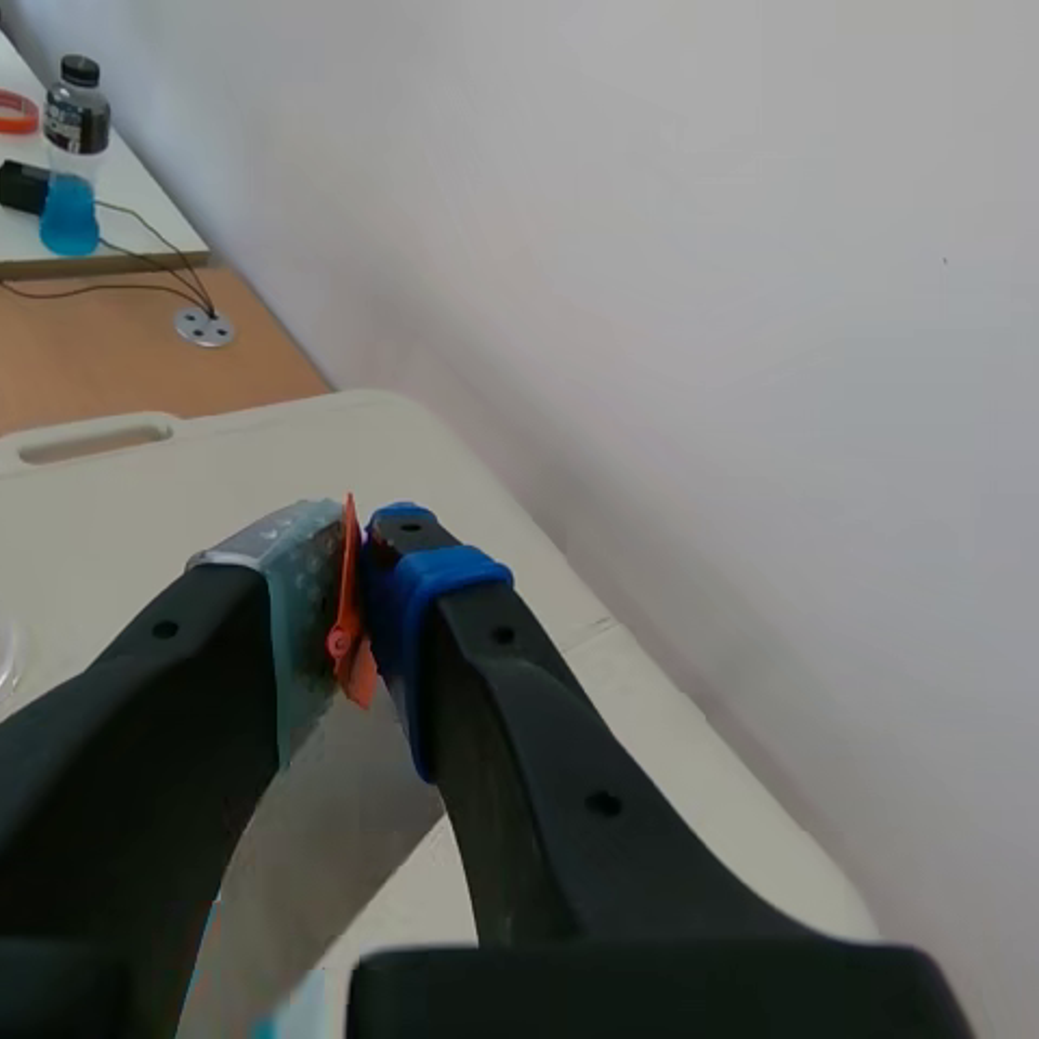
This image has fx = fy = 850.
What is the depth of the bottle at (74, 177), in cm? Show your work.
Physical size ≈ 22.3 cm
Opposite edges: (73, 254), (78, 55)
Size in pixels = √((78 - 73)² + (254 - 55)²) = 199 px
Distance from the camera = focal length × physical size / size in pixels = 850 × 22.3 / 199 = 95.3 cm
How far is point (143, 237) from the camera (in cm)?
109.2
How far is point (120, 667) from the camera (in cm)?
8.0
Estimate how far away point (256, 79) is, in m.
0.997
